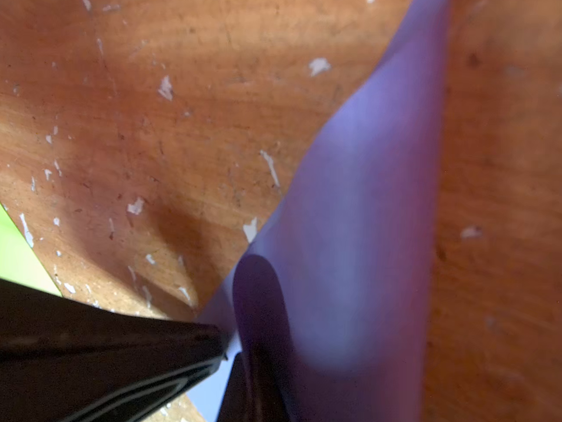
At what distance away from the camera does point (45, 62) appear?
0.114m

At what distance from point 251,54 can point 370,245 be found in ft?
0.178

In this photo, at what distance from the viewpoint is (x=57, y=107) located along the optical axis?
0.117 metres

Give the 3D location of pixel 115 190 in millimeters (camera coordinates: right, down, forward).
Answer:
(-67, -8, 112)

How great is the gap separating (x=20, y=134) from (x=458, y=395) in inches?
7.92

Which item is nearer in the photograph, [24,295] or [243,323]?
[24,295]

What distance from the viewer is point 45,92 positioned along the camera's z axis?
0.119m

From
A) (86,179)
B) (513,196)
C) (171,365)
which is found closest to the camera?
(513,196)

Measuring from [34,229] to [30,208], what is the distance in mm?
11

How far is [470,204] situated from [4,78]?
201 millimetres

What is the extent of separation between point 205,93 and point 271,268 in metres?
0.052

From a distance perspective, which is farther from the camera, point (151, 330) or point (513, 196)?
point (151, 330)

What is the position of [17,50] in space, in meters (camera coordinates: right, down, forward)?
(-0.124, -0.070, 0.122)

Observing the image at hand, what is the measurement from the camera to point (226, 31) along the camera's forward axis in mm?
77

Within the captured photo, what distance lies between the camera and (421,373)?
7.6 centimetres

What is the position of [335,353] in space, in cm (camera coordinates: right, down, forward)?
(1.4, 3.5, 7.9)

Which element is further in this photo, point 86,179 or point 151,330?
point 86,179

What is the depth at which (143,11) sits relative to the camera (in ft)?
0.286

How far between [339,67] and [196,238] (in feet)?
0.217

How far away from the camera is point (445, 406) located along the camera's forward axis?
7.6cm

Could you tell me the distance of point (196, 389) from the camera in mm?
114

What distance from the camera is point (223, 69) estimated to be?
80mm

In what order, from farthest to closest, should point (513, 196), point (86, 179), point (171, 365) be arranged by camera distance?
1. point (86, 179)
2. point (171, 365)
3. point (513, 196)
